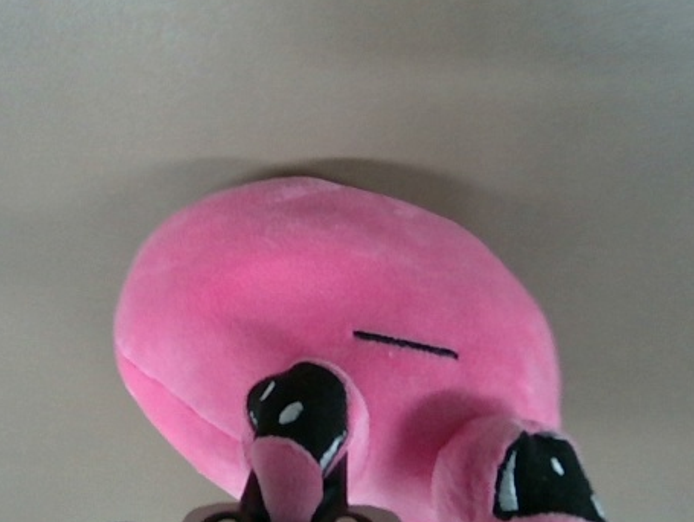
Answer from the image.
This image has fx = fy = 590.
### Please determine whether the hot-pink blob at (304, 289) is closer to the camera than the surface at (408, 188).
yes

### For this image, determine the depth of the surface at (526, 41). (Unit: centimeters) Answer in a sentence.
That's 26.7 cm.

